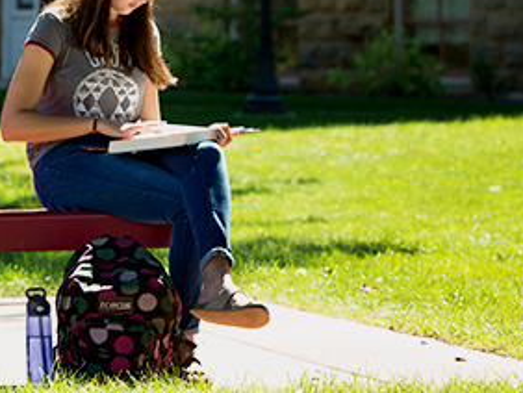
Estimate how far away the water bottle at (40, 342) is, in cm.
1041.1
